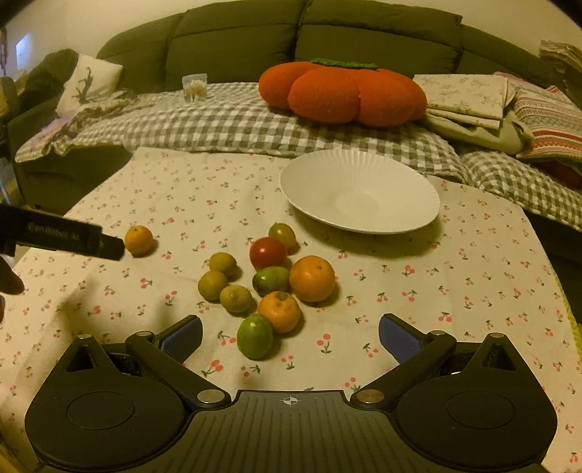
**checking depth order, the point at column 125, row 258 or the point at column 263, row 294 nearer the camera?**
the point at column 263, row 294

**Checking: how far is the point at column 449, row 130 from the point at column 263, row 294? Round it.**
58 centimeters

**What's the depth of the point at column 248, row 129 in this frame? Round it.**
48 centimeters

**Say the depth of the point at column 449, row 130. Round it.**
51 centimeters

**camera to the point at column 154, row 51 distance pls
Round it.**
86 centimeters

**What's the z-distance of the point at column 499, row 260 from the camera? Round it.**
29 centimeters

